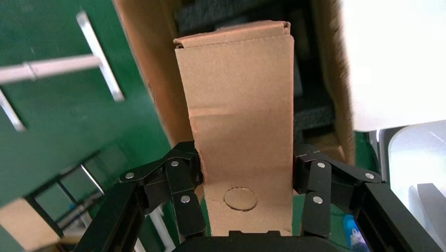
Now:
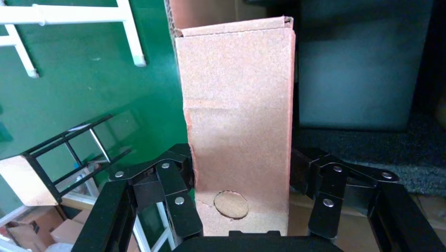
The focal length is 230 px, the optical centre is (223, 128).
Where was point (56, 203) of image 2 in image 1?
[58, 239]
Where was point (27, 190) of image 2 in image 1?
[28, 234]
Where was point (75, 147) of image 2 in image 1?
[69, 187]
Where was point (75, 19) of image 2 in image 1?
[60, 71]
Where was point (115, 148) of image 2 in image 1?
[107, 182]
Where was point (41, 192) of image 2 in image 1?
[43, 233]
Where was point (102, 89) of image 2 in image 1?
[87, 128]
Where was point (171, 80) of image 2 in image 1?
[149, 109]
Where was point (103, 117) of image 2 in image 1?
[92, 153]
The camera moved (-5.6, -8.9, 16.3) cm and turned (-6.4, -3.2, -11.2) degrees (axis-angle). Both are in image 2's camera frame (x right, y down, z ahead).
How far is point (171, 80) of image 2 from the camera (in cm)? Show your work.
In image 1: (149, 109)
Lens distortion: small
With the camera's turn undone = (149, 109) rotated by (6.4, 3.2, 11.2) degrees = (169, 71)
Shift in y = 71 - 80 = -9 px, too small to triangulate
Depth by eye ≈ 97.5 cm
